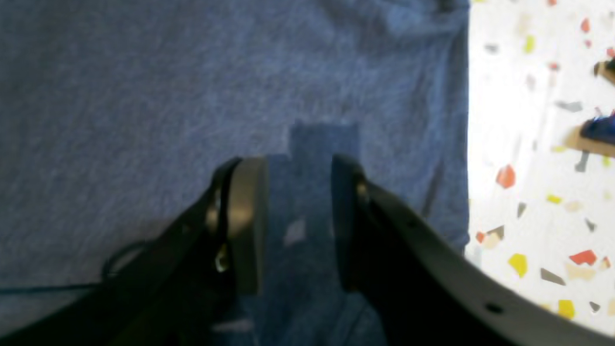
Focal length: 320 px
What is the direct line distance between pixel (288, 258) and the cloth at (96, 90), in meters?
The distance is about 0.135 meters.
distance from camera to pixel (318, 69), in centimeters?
Roughly 18.9 centimeters from the viewpoint.
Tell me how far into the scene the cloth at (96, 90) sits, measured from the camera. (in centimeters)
Approximately 16.5 centimeters.
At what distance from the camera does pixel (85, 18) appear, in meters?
It's about 0.169 meters away.
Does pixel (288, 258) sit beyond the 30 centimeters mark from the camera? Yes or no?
no
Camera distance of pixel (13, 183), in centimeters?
Its depth is about 15.1 centimeters.
